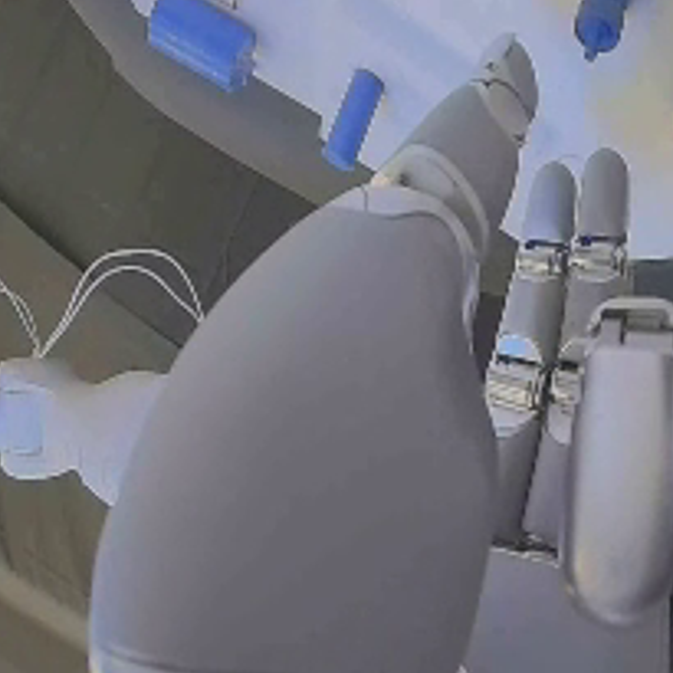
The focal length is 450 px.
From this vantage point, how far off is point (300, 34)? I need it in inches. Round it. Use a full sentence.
The depth of point (300, 34) is 9 in.
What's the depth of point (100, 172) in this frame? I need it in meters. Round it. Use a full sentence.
From the lens, point (100, 172) is about 1.24 m away.
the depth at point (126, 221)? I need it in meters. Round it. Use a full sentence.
Relative to the camera, point (126, 221) sits at a depth of 1.26 m.
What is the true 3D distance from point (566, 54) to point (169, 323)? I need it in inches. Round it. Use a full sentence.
The segment joining point (566, 54) and point (169, 323) has a length of 50 in.
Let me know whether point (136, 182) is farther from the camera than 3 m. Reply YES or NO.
NO
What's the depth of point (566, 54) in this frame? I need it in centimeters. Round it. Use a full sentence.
Along the camera's viewing axis, point (566, 54) is 12 cm out.
